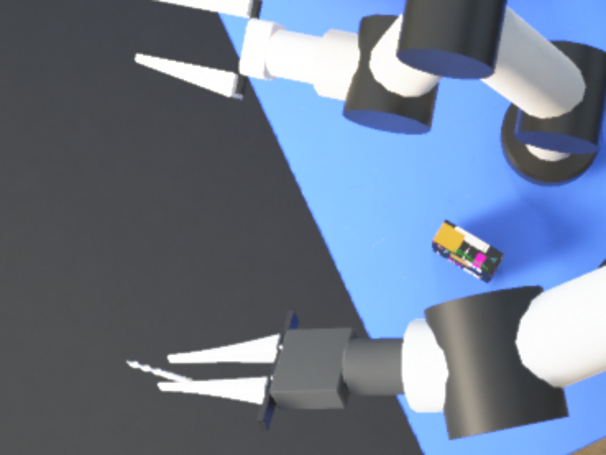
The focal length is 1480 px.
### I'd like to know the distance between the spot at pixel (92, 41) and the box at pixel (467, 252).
Close to 1.20 m.

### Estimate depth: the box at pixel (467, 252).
It's roughly 1.56 m from the lens.

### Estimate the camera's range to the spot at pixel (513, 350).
About 1.18 m.

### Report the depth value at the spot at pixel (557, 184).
Somewhere near 1.63 m.

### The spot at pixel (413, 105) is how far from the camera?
Its depth is about 1.37 m.

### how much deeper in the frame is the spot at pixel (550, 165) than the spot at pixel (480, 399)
About 0.44 m.

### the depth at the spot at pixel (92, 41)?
About 2.58 m from the camera.

